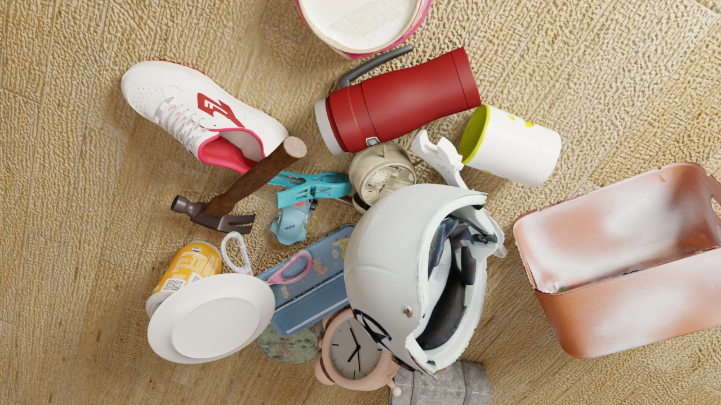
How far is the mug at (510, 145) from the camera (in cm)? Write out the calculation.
Edge pixels: (464, 130), (556, 164)
Physical size: about 13.0 cm
Size in pixels = sqrt((556 - 464)^2 + (164 - 130)^2) = 98 px
Focal length: about 520 px
Distance from the camera = focal length * physical size / size in pixels = 520 * 13.0 / 98 = 69.0 cm
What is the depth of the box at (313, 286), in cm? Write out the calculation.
Edge pixels: (352, 224), (282, 335)
Physical size: about 21.3 cm
Size in pixels = sqrt((352 - 282)^2 + (335 - 224)^2) = 131 px
Distance from the camera = focal length * physical size / size in pixels = 520 * 21.3 / 131 = 84.5 cm
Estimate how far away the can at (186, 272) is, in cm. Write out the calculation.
Edge pixels: (145, 305), (221, 256)
Physical size: about 14.1 cm
Size in pixels = sqrt((221 - 145)^2 + (305 - 256)^2) = 90 px
Distance from the camera = focal length * physical size / size in pixels = 520 * 14.1 / 90 = 81.5 cm
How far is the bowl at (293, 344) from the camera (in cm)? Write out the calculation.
Edge pixels: (255, 340), (322, 334)
Physical size: about 12.1 cm
Size in pixels = sqrt((322 - 255)^2 + (340 - 334)^2) = 67 px
Distance from the camera = focal length * physical size / size in pixels = 520 * 12.1 / 67 = 93.9 cm
